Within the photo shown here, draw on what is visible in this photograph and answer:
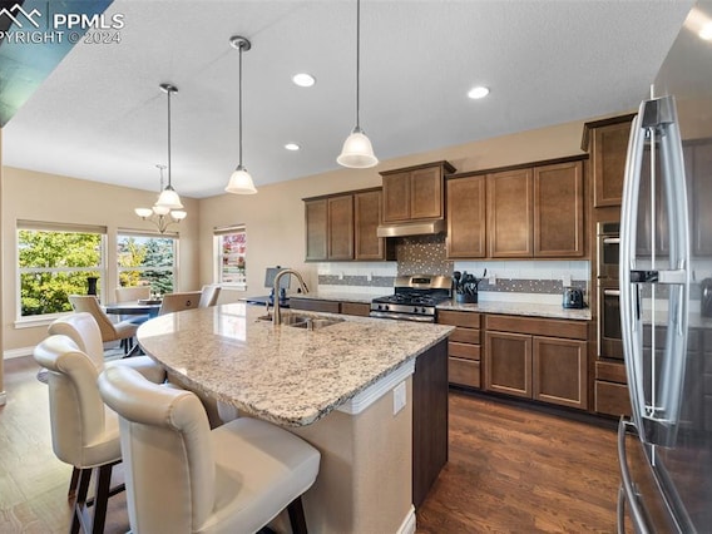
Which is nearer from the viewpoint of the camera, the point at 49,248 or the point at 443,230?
the point at 443,230

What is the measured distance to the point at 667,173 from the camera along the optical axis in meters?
0.77

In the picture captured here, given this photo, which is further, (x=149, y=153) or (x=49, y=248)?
(x=49, y=248)

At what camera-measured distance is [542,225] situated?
119 inches

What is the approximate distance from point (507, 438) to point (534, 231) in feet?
6.16

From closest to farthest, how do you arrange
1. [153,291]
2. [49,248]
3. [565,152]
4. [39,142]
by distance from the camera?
[565,152] → [39,142] → [49,248] → [153,291]

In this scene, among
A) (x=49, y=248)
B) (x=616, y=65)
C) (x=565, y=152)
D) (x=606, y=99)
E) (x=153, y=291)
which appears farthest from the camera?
(x=153, y=291)

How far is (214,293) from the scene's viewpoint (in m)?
4.44

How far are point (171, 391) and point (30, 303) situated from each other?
5.97 m

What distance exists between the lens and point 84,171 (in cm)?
493

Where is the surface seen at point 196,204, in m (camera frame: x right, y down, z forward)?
(-3.32, -1.30, 6.87)

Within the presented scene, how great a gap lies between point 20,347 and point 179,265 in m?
2.50

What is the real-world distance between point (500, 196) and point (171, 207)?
3.31m

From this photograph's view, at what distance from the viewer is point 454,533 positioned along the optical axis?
1559 mm

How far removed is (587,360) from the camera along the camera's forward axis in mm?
2555

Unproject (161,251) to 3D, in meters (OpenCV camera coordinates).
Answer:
(-3.77, -0.30, 6.41)

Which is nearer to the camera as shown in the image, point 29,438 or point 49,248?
point 29,438

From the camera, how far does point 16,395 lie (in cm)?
337

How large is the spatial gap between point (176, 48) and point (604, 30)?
8.86 feet

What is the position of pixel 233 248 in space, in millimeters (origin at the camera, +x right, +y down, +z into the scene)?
(-2417, -362, 6511)

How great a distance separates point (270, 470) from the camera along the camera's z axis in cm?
106

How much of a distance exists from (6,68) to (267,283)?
3557 mm

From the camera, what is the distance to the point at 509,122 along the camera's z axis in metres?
3.20
